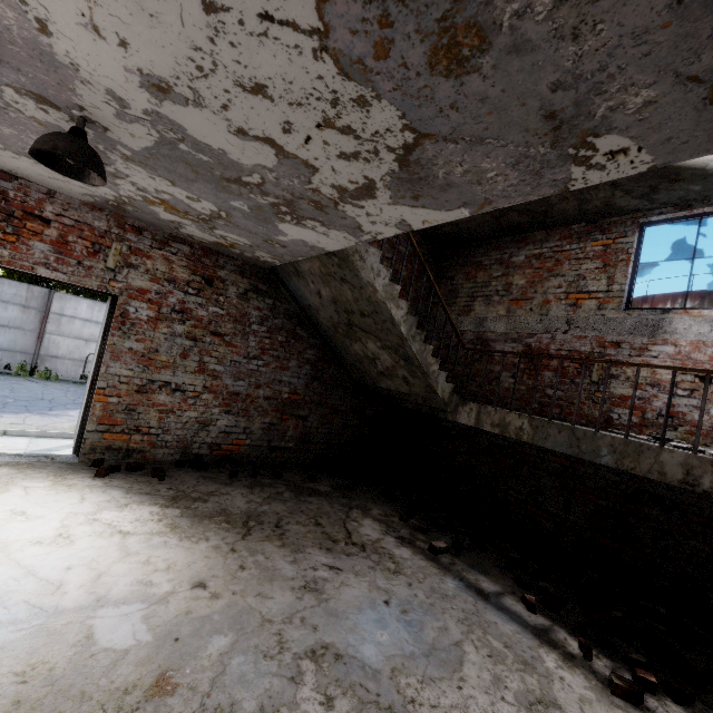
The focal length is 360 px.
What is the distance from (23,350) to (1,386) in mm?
3436

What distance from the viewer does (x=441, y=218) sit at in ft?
9.26

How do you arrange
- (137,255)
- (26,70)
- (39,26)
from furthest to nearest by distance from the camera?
(137,255), (26,70), (39,26)

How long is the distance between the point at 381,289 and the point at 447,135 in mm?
2321

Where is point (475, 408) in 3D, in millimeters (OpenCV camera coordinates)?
(1674, 731, 5031)

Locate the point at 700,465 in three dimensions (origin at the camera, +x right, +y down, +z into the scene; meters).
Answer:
(3.07, 0.97, 3.18)

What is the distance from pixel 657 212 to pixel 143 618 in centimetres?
745

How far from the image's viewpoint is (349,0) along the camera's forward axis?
131 cm

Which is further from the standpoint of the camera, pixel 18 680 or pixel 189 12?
pixel 18 680

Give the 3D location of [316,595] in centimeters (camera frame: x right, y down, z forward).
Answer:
(-33, 198, 296)

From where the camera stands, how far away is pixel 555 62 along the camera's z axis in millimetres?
1376

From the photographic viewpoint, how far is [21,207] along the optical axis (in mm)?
4023

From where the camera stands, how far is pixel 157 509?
379 cm

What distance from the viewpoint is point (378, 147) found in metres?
2.12

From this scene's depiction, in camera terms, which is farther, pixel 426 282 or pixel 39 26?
pixel 426 282

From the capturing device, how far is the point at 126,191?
371 cm

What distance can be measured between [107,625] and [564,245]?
7.36 meters

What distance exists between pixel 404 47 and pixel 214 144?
1.57 metres

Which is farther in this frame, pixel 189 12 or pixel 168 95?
pixel 168 95

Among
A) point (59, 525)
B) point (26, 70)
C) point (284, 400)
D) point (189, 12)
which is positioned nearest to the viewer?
point (189, 12)

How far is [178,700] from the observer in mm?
1868

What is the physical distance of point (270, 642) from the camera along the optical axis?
237cm

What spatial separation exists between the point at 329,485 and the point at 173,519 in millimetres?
2583
